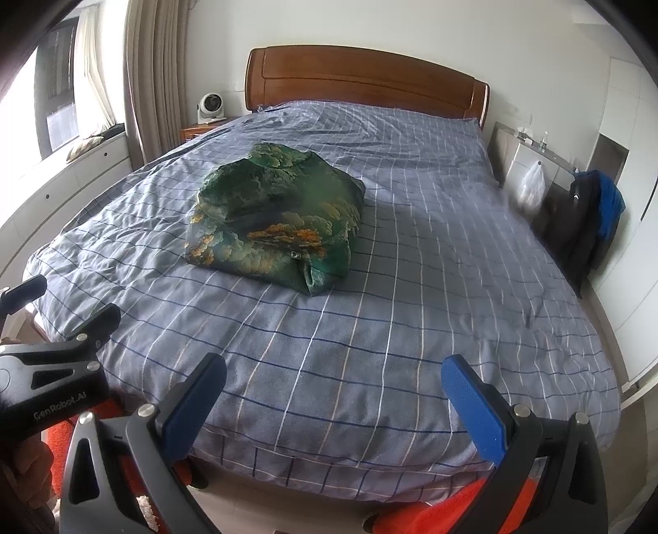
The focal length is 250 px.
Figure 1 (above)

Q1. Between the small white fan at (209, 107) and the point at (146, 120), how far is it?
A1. About 0.55 m

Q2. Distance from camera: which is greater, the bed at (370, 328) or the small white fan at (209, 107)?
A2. The small white fan

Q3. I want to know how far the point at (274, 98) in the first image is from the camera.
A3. About 1.48 m

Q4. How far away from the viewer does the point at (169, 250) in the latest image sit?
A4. About 0.40 m

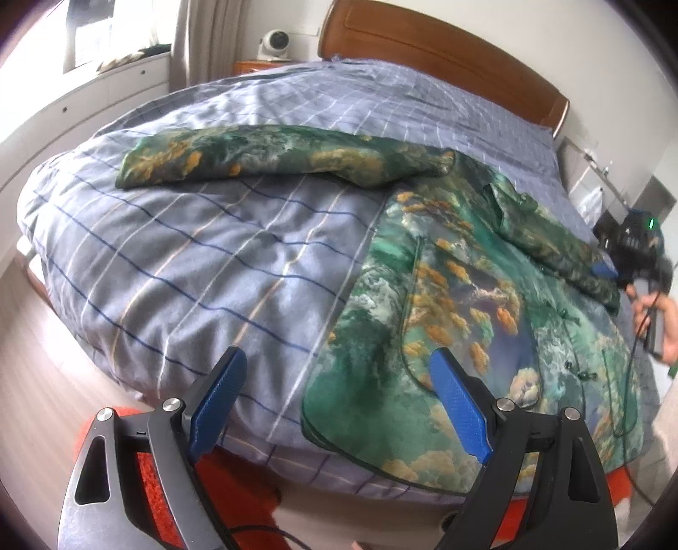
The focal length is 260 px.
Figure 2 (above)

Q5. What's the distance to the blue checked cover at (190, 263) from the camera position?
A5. About 0.20 m

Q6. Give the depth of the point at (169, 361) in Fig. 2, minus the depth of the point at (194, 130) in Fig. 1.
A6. -1.33 m

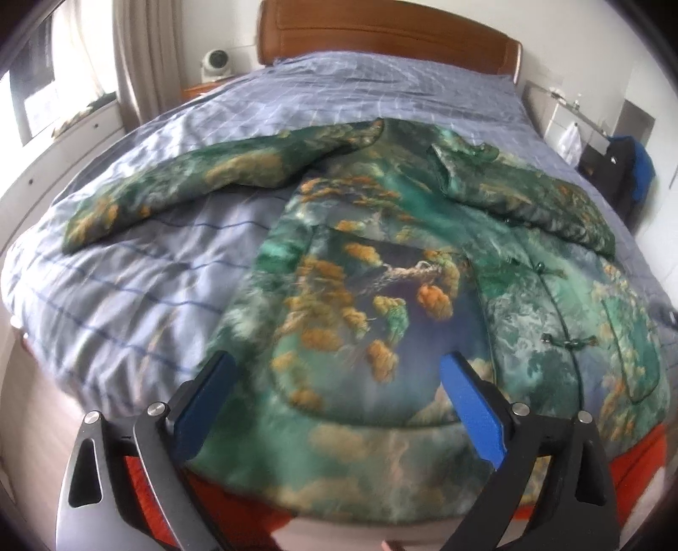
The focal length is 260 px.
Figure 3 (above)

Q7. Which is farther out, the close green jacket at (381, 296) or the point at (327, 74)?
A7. The point at (327, 74)

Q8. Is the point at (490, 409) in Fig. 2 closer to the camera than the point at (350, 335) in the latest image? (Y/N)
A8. Y

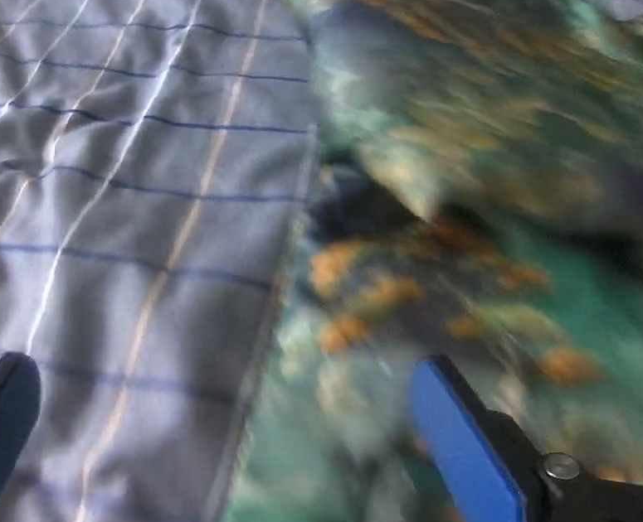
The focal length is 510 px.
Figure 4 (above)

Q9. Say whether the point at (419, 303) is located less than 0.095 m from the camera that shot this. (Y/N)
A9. N

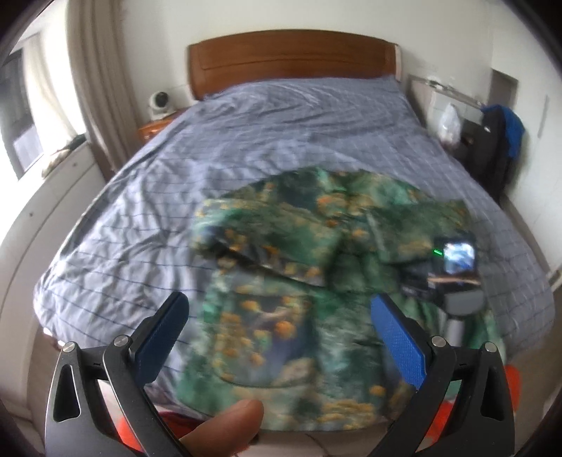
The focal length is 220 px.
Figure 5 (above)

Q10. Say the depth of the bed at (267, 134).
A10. About 0.85 m

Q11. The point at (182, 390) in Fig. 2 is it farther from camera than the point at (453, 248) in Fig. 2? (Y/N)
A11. N

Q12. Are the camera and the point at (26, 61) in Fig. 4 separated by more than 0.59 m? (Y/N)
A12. N

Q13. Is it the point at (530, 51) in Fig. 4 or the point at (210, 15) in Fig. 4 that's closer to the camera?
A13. The point at (530, 51) in Fig. 4

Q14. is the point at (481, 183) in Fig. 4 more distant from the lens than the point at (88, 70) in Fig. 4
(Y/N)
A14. N

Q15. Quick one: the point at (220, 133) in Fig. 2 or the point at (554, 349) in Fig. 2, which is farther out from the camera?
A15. The point at (220, 133) in Fig. 2

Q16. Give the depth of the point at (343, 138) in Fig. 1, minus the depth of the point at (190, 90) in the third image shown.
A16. -0.22 m

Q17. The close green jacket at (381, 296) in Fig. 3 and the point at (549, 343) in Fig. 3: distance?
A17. About 0.15 m

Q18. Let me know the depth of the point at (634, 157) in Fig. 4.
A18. About 0.20 m

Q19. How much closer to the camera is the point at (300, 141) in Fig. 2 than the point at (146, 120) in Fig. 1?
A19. 0.97 m

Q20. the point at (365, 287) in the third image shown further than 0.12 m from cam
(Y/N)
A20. Y

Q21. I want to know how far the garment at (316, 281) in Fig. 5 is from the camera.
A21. About 0.34 m

